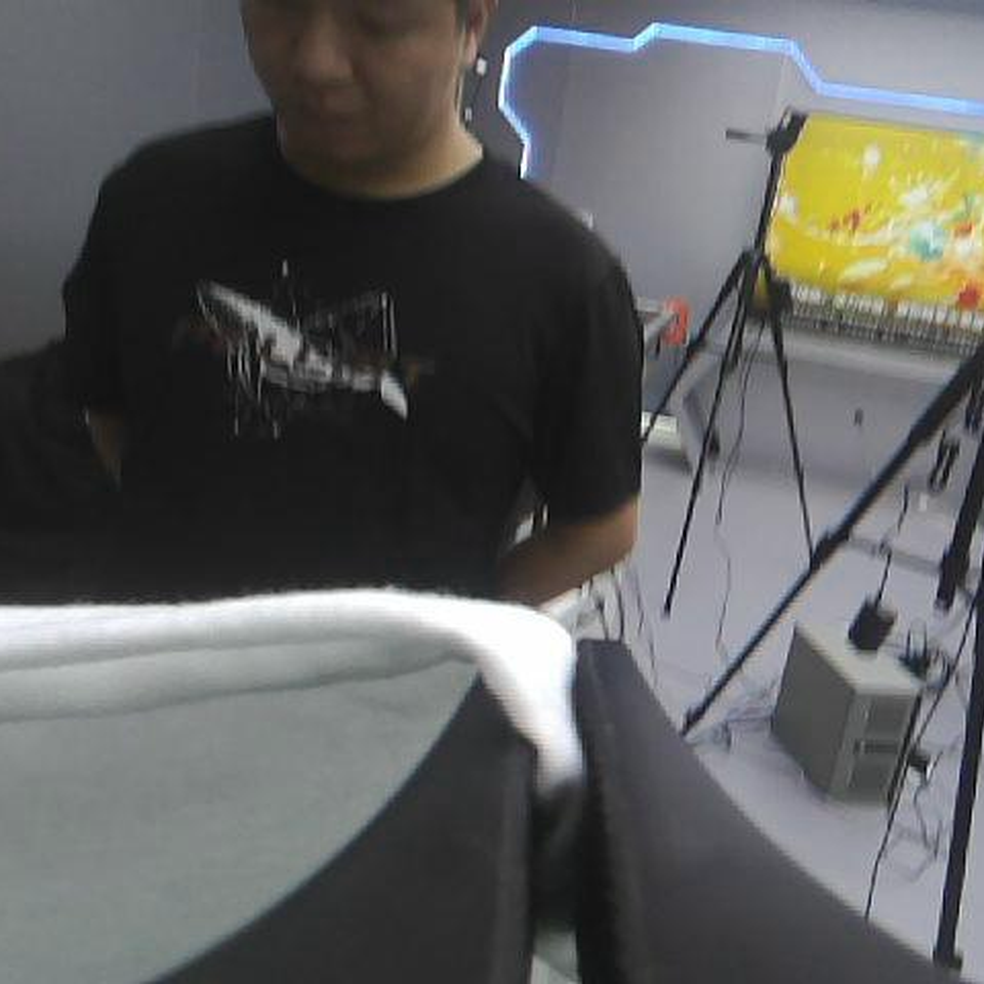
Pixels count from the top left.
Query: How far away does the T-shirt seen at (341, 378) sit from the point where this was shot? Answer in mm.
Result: about 693 mm
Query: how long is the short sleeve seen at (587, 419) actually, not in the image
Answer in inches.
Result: about 7.0 in
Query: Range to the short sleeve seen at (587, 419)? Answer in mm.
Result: about 751 mm
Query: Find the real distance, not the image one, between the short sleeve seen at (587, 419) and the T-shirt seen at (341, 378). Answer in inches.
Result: about 7.2 in
